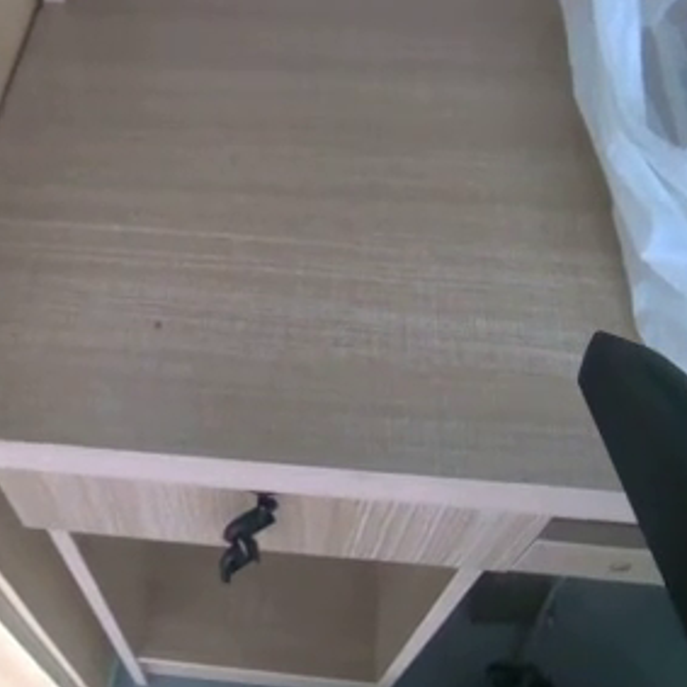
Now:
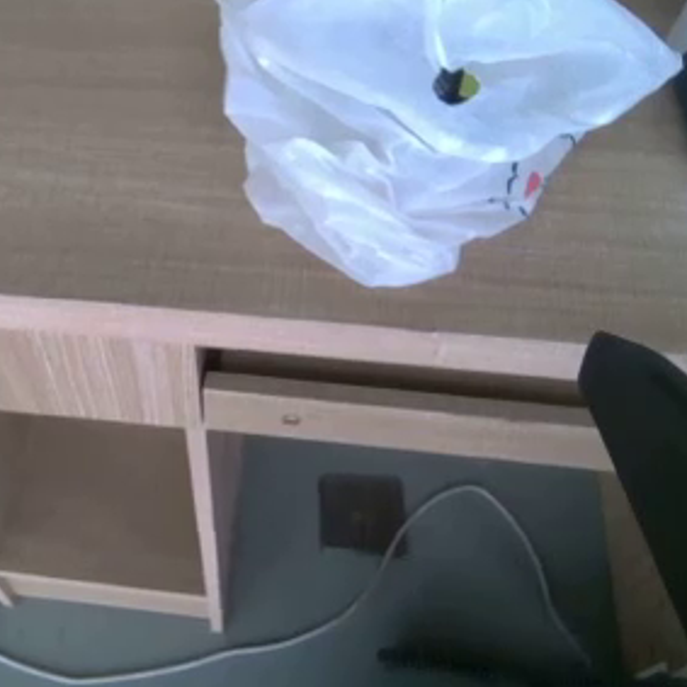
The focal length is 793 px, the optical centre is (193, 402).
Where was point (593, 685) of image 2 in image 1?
out of view
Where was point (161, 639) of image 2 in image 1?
out of view
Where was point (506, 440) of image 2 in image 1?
out of view
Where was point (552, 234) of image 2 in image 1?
out of view
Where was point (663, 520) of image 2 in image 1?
on the gripper
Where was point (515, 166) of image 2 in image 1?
out of view
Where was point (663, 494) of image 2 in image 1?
on the gripper
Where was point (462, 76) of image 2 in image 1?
out of view
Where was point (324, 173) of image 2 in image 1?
out of view
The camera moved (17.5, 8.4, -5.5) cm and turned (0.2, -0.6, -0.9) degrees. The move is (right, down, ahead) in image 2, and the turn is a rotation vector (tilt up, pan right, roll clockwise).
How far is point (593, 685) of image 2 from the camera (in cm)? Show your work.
Same point in image 1: out of view, so can't triangulate
Estimated depth: about 91.3 cm
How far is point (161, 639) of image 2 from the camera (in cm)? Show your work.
Same point in image 1: out of view, so can't triangulate
Estimated depth: about 96.8 cm
